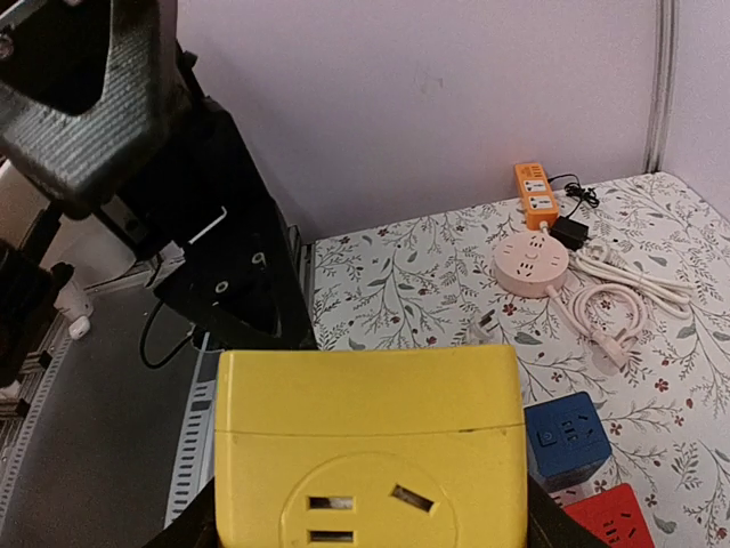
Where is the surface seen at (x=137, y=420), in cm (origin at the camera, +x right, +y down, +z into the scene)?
(-30.7, 19.9, 43.4)

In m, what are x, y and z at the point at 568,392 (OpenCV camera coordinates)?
(0.208, 0.124, 0.352)

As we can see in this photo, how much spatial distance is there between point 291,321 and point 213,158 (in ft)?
0.224

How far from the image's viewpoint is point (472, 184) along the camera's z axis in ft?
2.170

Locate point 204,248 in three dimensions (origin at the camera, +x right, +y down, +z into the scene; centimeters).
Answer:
(-6.9, -1.0, 15.5)

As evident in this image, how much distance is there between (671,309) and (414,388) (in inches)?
18.68

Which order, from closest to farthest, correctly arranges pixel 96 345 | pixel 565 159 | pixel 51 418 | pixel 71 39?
1. pixel 71 39
2. pixel 51 418
3. pixel 96 345
4. pixel 565 159

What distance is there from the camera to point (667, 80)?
0.502 metres

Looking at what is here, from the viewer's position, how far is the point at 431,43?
50.3cm

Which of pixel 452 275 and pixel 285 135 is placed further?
pixel 285 135

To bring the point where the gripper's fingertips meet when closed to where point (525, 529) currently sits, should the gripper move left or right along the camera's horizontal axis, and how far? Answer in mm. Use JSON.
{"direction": "right", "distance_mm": 28}

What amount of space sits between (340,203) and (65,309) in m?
0.568

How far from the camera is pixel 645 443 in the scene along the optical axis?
0.285 metres

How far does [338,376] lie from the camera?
6.6cm

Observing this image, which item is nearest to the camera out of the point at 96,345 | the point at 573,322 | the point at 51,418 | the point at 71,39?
the point at 71,39

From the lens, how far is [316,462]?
6.1 centimetres

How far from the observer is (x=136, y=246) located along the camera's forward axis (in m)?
0.147

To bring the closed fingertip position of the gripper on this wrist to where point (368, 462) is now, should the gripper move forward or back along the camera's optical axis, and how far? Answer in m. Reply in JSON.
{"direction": "back", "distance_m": 0.033}

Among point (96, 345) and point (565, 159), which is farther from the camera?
point (565, 159)

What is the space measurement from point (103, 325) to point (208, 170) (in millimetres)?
649

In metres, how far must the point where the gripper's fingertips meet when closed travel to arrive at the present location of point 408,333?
0.372

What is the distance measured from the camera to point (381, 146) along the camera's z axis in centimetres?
60.7

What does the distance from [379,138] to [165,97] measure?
58.6cm

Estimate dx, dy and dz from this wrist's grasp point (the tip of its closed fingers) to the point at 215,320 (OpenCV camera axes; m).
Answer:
(-0.058, -0.035, 0.046)

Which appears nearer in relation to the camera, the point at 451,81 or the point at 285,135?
the point at 451,81

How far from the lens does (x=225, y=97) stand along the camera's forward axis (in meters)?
0.529

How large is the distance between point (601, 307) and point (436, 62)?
0.417m
